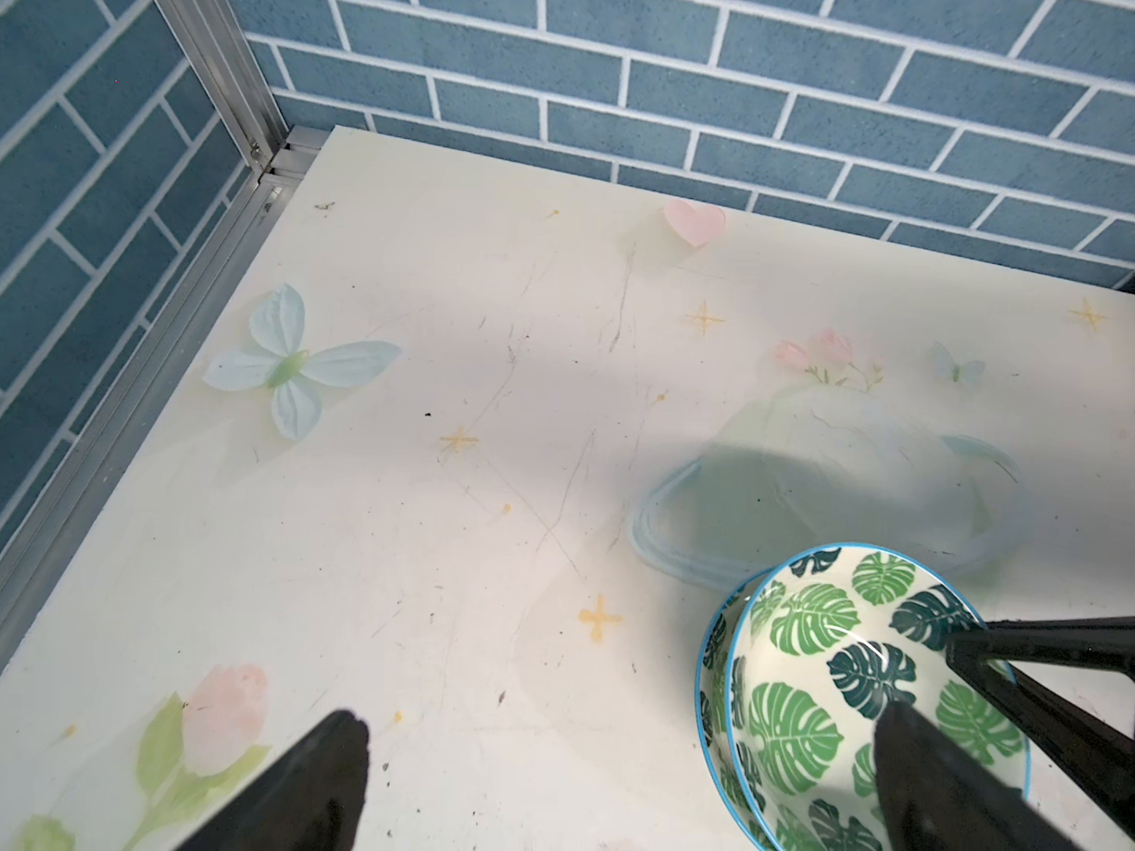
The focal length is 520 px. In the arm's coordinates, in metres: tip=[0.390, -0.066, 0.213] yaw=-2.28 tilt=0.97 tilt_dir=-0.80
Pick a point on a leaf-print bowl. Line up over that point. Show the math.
Leaf-print bowl: at (850, 614)
Going straight down, the gripper lands at: (570, 708)
Error right in the image ~ 0.123 m
Error up in the image ~ 0.035 m
Image right, in the arm's axes = (cos(yaw), sin(yaw)) = (cos(-2.28), sin(-2.28)) = (-0.651, -0.759)
Image up, in the arm's axes = (-sin(yaw), cos(yaw)) = (0.759, -0.651)
Move = error right * image right + error up * image up = 0.123 * (-0.651, -0.759) + 0.035 * (0.759, -0.651) = (-0.054, -0.116) m
Goal = tip + move = (0.390, -0.066) + (-0.054, -0.116) = (0.336, -0.182) m
Distance to move = sqrt((-0.054)**2 + (-0.116)**2) = 0.128 m
Lined up before the move (within 0.02 m)? 0.128 >= 0.02, so no
